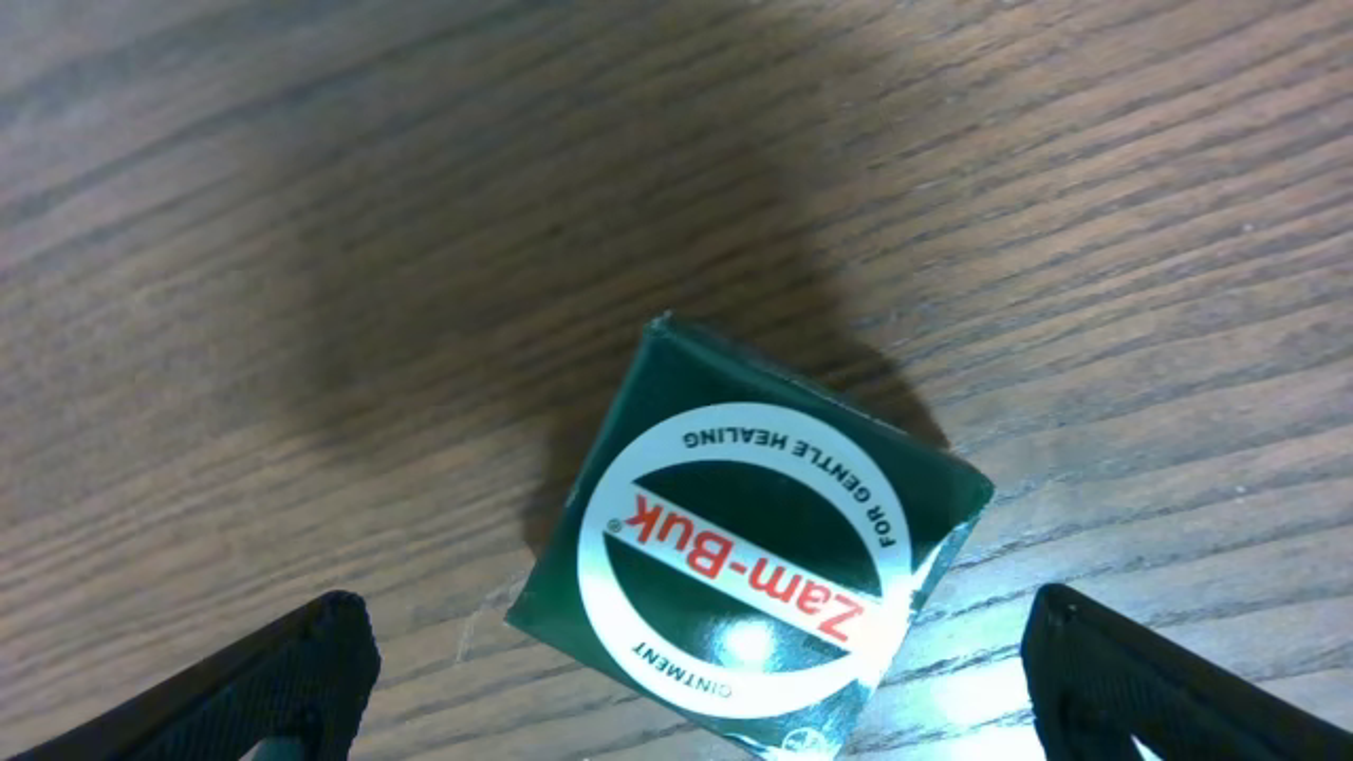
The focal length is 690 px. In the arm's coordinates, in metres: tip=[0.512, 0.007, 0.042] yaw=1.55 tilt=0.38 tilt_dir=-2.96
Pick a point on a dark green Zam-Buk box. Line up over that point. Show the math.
Dark green Zam-Buk box: at (768, 521)
Spot straight below the gripper: (688, 572)
Error right in the picture ~ 0.014 m
Error up in the picture ~ 0.009 m
Picture right, in the arm's axes = (cos(yaw), sin(yaw)) = (cos(1.55), sin(1.55)) = (0.021, 1.000)
Picture up, in the arm's axes = (-sin(yaw), cos(yaw)) = (-1.000, 0.021)
Move = error right * picture right + error up * picture up = 0.014 * (0.021, 1.000) + 0.009 * (-1.000, 0.021) = (-0.009, 0.014) m
Goal = tip + move = (0.512, 0.007) + (-0.009, 0.014) = (0.503, 0.021) m
Distance to move = sqrt((-0.009)**2 + 0.014**2) = 0.017 m
Lined up to begin with (within 0.02 m)? 0.017 < 0.02, so yes
